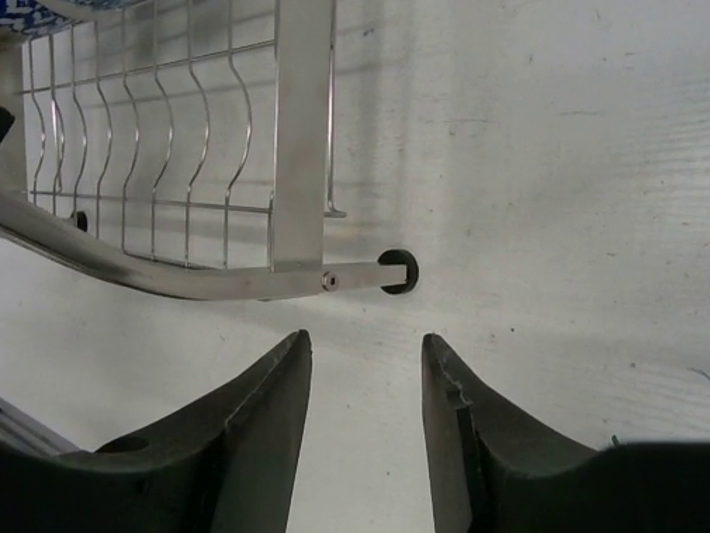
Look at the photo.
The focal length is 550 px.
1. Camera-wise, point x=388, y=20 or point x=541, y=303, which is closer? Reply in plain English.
Out of point x=388, y=20 and point x=541, y=303, closest to the camera is point x=541, y=303.
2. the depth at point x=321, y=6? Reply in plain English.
The distance between the lens and point x=321, y=6 is 9.2 inches.
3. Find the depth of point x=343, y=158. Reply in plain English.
The depth at point x=343, y=158 is 12.2 inches.
